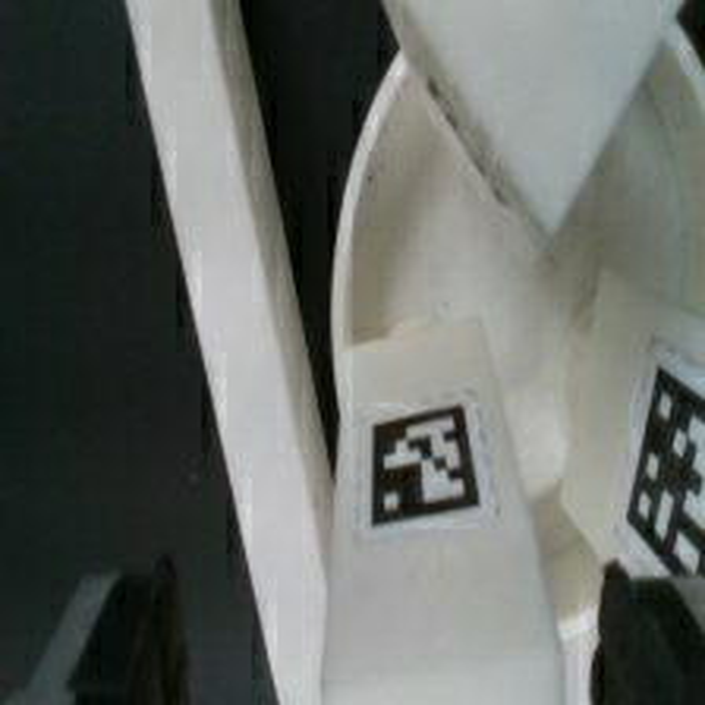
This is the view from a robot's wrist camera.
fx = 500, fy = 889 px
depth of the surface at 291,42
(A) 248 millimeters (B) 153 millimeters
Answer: B
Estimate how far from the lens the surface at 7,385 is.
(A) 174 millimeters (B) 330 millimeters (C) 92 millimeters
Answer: A
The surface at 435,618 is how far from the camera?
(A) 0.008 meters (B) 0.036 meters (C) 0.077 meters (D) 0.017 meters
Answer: C
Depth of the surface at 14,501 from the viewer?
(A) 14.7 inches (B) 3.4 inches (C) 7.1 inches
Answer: C
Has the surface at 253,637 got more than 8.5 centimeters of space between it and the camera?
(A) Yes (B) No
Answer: A
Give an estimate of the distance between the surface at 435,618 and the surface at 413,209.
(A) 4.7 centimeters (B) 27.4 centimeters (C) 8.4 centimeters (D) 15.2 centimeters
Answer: C
